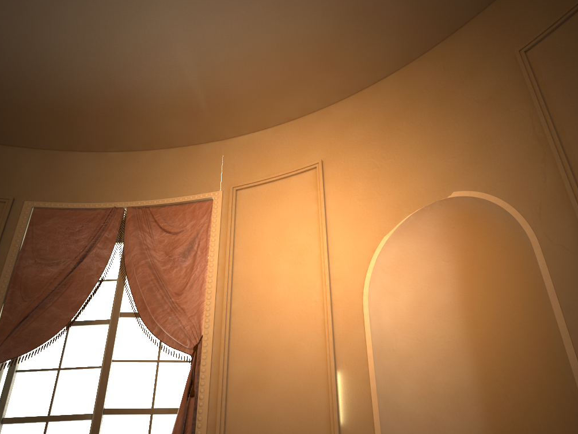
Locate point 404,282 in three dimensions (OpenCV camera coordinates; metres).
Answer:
(0.67, 0.38, 2.94)

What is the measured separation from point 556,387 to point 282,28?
2489 mm

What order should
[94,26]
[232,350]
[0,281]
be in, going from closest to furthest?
1. [232,350]
2. [94,26]
3. [0,281]

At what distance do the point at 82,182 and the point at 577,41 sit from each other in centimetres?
333

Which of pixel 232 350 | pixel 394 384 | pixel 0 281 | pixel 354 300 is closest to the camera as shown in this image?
pixel 394 384

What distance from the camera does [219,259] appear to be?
3.37 meters

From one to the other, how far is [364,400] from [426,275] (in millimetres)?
863

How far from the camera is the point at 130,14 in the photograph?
3.11m

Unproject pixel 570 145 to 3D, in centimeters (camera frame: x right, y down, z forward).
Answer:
(129, -33, 229)

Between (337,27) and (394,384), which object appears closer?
(394,384)

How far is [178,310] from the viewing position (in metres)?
3.24

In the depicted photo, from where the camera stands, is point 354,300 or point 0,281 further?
point 0,281

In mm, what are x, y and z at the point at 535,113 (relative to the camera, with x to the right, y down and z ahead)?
(1224, -516, 2515)

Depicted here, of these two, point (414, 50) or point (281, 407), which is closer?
point (281, 407)

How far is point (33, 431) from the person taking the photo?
3109 millimetres

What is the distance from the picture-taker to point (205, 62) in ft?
11.1

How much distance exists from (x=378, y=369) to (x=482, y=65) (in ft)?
5.90

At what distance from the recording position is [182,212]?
3700 mm

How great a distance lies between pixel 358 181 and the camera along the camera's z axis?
10.5ft

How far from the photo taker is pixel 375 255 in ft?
9.38

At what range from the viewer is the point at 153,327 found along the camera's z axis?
3226 mm

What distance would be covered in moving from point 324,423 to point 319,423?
29 mm

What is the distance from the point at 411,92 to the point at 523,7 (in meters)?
0.77
